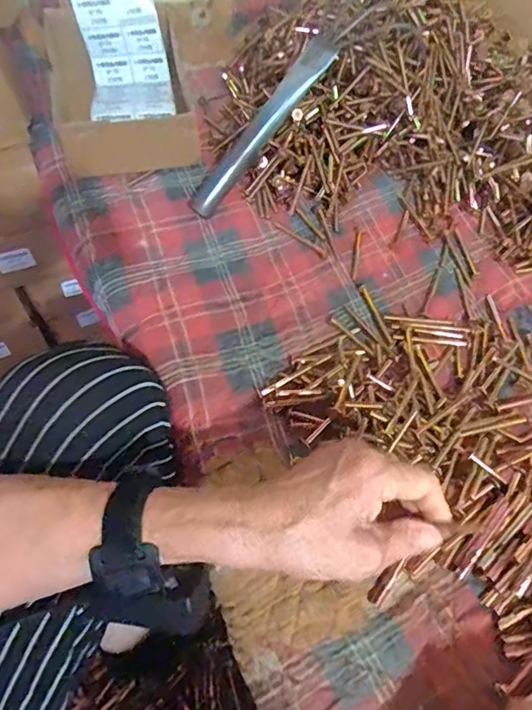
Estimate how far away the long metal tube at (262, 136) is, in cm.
53.2
